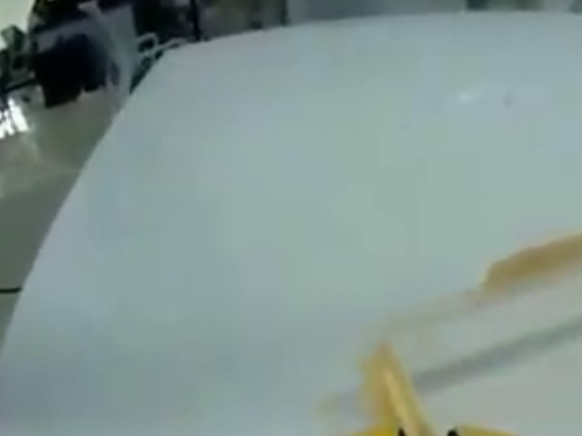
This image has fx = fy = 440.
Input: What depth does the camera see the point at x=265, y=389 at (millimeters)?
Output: approx. 217 mm
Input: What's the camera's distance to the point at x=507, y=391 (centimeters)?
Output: approx. 18.3 cm
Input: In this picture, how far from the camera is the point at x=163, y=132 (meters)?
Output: approx. 0.533 m
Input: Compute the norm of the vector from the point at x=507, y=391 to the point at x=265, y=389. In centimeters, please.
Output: approx. 12.1 cm
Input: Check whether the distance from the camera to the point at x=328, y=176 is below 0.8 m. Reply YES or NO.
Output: YES
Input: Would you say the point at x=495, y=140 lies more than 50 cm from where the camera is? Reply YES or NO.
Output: NO
